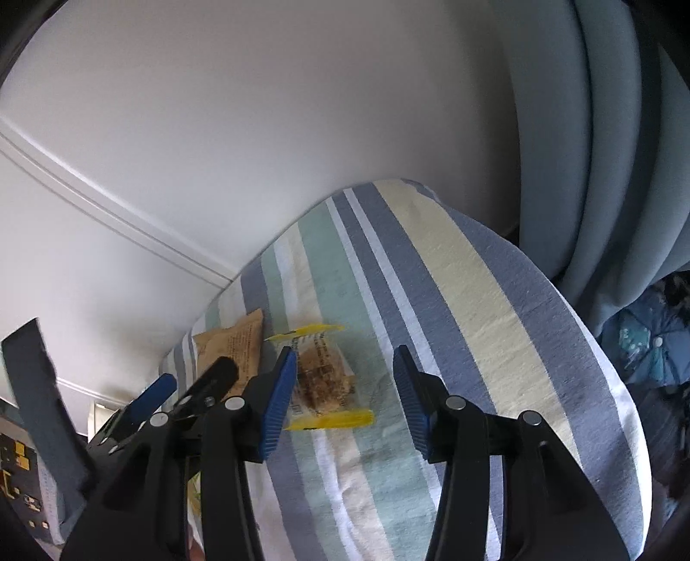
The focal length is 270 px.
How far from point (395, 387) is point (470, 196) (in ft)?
0.86

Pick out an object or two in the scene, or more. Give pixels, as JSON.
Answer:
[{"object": "brown packet", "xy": [233, 350]}]

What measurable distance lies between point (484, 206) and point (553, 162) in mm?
180

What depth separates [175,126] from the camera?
141 mm

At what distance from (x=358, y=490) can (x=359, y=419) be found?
4.4cm

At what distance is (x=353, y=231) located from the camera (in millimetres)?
197

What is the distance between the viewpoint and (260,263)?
0.25 metres

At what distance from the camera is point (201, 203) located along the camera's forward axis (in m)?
0.20

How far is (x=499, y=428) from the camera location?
6.2cm

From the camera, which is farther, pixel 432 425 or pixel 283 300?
pixel 283 300

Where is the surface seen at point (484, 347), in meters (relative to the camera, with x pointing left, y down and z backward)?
(-0.068, 0.030, -0.114)

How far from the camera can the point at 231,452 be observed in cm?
5.6

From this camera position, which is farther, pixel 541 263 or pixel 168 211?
pixel 541 263

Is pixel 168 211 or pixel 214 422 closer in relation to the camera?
pixel 214 422

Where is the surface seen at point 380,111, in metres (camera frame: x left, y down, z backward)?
(-0.030, -0.147, -0.187)

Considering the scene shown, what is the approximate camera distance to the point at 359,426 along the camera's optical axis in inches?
5.25

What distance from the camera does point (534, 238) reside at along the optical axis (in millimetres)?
238

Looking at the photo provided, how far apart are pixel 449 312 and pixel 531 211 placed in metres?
0.18
